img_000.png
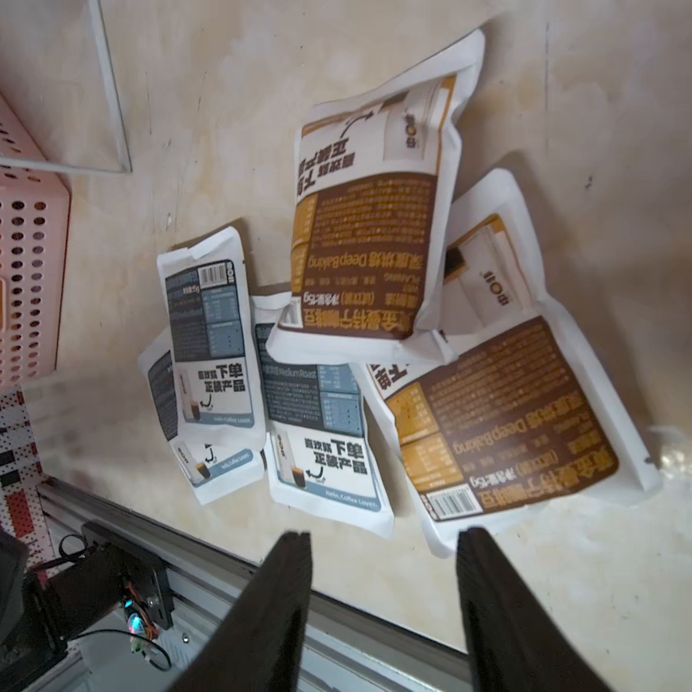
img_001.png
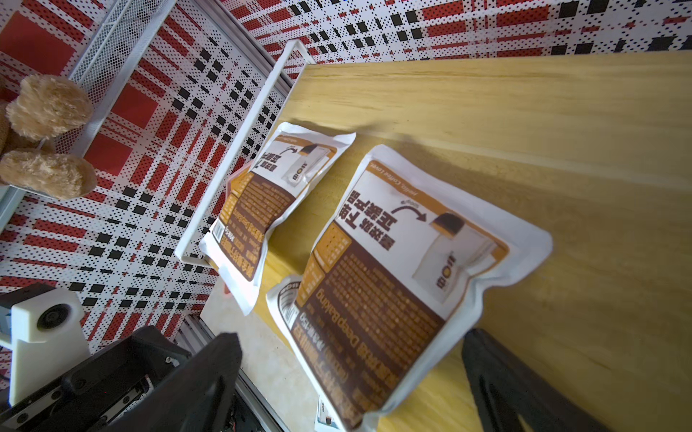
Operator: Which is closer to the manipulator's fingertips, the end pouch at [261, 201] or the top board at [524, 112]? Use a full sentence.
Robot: Between the top board at [524, 112] and the end pouch at [261, 201], the end-of-arm tool is nearest to the end pouch.
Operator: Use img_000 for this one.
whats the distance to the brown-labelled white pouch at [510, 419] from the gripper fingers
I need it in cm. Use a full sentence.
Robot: Distance from the claw tips to the brown-labelled white pouch at [510, 419] is estimated at 6.9 centimeters.
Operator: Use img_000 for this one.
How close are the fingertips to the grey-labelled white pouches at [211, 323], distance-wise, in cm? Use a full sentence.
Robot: Measured at the fingertips, my distance to the grey-labelled white pouches at [211, 323] is 19.0 centimeters.
